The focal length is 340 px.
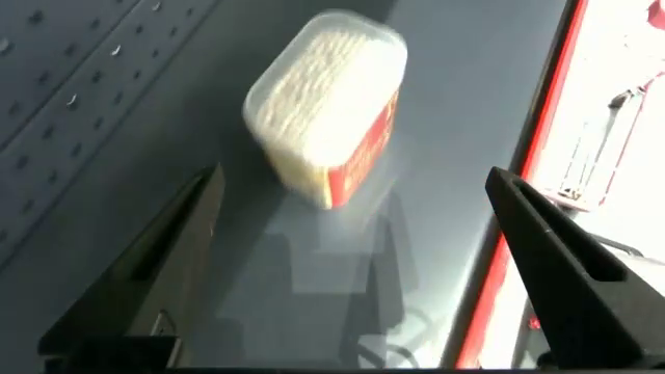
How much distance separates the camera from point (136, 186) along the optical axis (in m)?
0.274

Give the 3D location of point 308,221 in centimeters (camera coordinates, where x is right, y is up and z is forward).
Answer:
(-1.6, -2.0, 23.8)

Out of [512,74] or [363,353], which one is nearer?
[363,353]

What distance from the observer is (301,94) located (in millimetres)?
173

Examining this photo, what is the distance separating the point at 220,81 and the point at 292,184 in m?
0.130

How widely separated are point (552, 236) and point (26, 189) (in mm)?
333

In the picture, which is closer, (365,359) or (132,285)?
(132,285)

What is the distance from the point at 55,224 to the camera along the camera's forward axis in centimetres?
27.1

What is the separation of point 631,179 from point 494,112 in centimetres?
109.2

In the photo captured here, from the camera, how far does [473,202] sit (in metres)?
0.228

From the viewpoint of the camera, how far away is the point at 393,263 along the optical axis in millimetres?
218

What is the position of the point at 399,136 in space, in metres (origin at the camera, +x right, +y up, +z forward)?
(0.049, 0.040, 0.244)

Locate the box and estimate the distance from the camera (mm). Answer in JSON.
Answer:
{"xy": [327, 105], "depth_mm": 172}

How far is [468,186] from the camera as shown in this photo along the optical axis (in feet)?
0.758

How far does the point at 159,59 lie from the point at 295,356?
0.275 meters

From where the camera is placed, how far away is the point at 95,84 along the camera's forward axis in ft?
0.889

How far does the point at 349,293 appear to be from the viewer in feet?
0.704

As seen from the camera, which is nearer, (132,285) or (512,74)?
(132,285)
